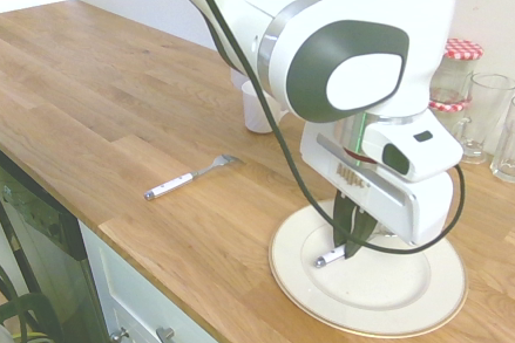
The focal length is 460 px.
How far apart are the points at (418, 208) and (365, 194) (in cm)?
7.6
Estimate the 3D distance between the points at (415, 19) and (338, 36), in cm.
8.0
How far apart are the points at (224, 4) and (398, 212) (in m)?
0.26
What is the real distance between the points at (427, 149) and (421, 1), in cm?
12.6
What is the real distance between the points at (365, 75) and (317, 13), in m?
0.06
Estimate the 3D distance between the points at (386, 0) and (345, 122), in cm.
12.6
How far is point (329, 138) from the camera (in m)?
0.53
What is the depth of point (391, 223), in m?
0.48
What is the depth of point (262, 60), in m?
0.39
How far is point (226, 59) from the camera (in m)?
0.45
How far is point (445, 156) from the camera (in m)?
0.42
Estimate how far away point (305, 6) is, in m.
0.36
